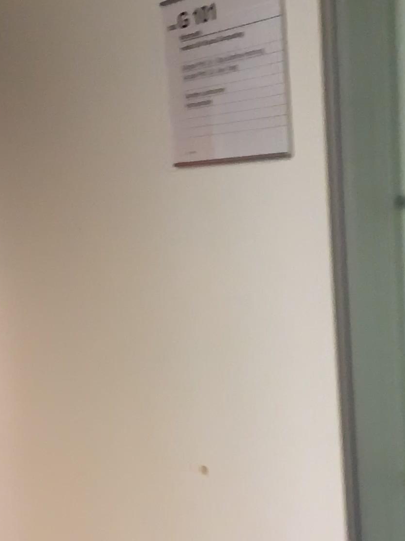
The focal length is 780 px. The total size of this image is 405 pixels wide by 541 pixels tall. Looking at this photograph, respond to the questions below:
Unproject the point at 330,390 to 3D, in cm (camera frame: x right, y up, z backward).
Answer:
(15, -14, -91)

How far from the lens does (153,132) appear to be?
1095 mm

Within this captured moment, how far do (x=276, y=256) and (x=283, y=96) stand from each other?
19 centimetres

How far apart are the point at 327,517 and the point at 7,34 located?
0.95 meters

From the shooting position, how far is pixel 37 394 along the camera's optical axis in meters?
1.45

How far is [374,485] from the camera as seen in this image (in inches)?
36.6

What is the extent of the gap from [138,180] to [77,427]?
0.48 m

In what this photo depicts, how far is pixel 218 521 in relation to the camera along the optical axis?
1.10 metres

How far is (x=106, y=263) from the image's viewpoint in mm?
1222

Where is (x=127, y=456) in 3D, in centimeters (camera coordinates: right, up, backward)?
(-12, -30, -125)

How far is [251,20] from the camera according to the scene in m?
0.92

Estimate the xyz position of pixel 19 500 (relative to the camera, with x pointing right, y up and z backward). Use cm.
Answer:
(-37, -46, -157)

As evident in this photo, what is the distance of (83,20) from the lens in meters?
1.18

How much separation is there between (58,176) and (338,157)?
580 millimetres

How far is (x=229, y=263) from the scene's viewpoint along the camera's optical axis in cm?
101

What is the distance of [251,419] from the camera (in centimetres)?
102
